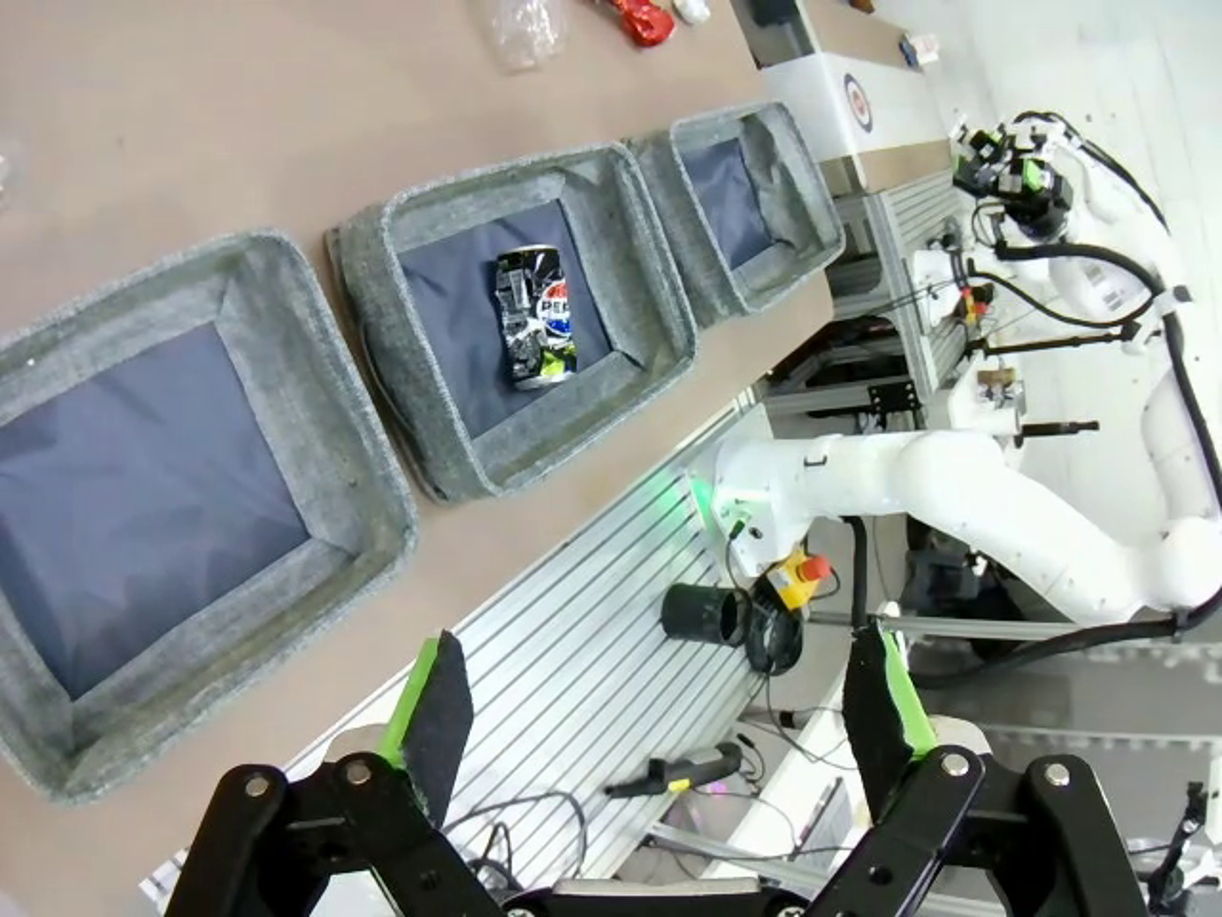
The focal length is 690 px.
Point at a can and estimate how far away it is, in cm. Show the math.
Pixel: (531, 318)
Edge pixels: (521, 247), (548, 382)
Size in the image = sqrt((548 - 521)**2 + (382 - 247)**2) = 138 px
Real size ~ 11.2 cm
Distance from the camera = focal length * real size / size in the image = 690 * 11.2 / 138 = 56.0 cm
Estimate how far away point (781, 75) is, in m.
1.59
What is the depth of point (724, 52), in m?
0.85
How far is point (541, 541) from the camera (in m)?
0.59
